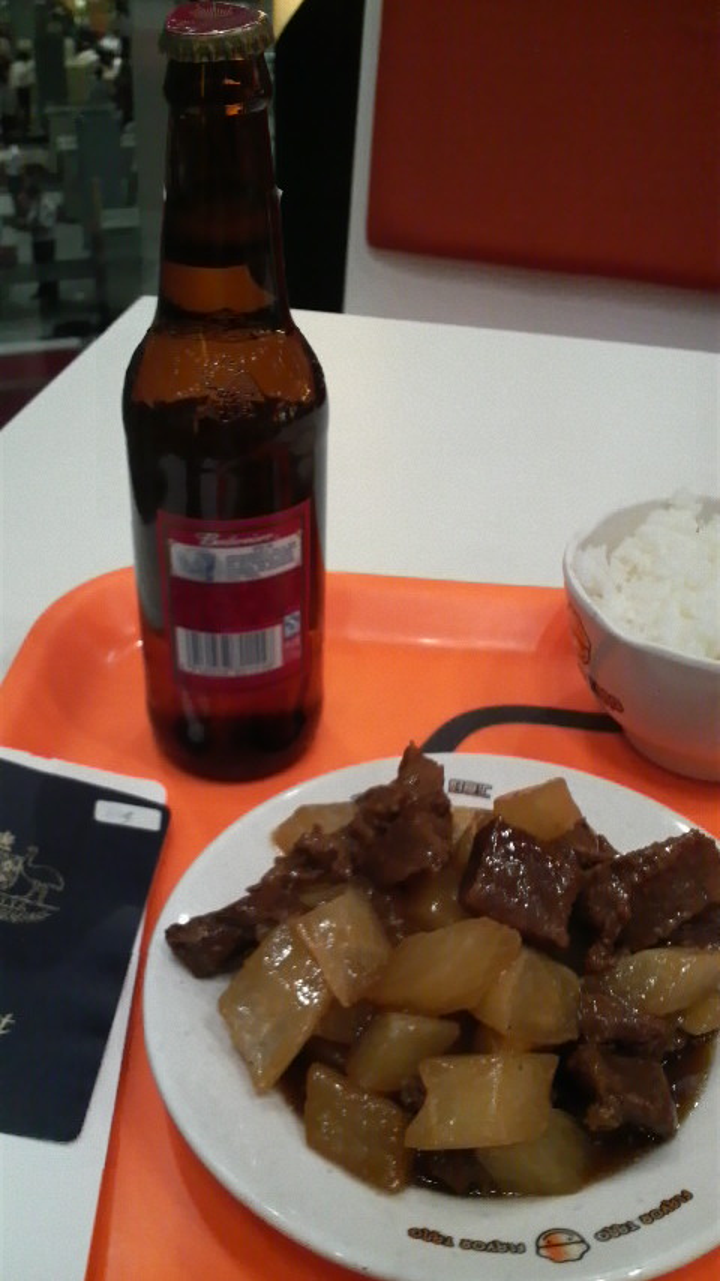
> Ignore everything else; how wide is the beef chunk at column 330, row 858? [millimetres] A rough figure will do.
31
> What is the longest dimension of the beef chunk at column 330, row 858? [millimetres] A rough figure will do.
85
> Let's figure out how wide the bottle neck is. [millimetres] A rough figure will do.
31
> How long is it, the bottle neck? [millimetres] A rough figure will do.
73
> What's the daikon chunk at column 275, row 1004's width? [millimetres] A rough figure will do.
26
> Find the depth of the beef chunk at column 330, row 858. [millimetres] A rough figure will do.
469
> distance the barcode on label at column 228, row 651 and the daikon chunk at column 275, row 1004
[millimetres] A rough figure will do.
119
